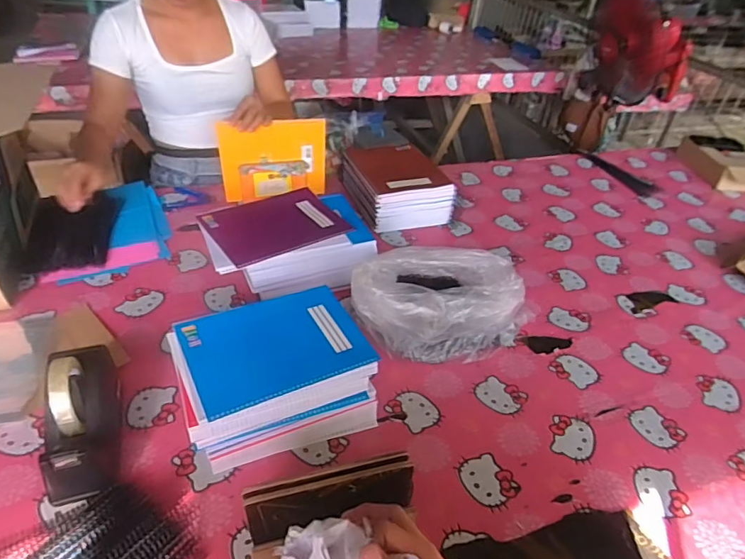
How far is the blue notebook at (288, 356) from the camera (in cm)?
75.3
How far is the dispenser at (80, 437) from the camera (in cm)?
68.6
